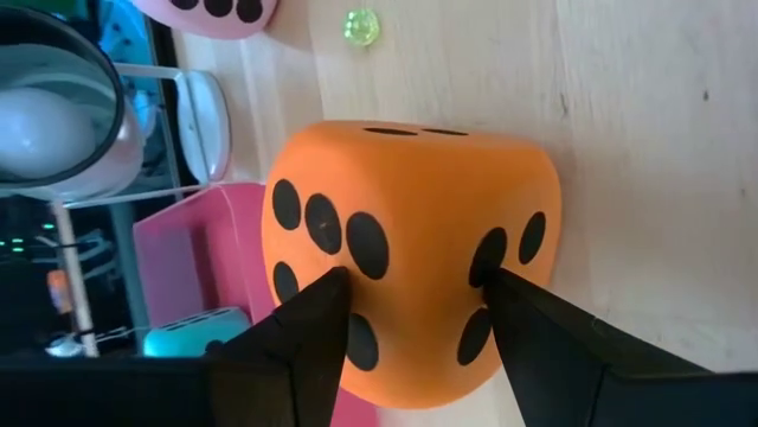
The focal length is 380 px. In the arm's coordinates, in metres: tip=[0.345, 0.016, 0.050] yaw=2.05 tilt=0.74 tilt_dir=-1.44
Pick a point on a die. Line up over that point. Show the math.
Die: at (409, 254)
Where the gripper would land: (417, 284)
Offset right in the image ≈ 0.009 m, ignoring height (the point only appears left of the landing spot because of the viewpoint)
Offset up in the image ≈ 0.012 m
Image right, in the arm's axes = (cos(yaw), sin(yaw)) = (cos(2.05), sin(2.05)) = (-0.461, 0.887)
Image up, in the arm's axes = (-sin(yaw), cos(yaw)) = (-0.887, -0.461)
Move = offset right · image right + offset up · image up = 0.009 · (-0.461, 0.887) + 0.012 · (-0.887, -0.461) = (-0.015, 0.002) m
Target = tip + move = (0.345, 0.016) + (-0.015, 0.002) = (0.330, 0.018) m
Distance to move = √((-0.015)² + 0.002²) = 0.015 m
Lined up to begin with (within 0.02 m)? 0.015 < 0.02, so yes
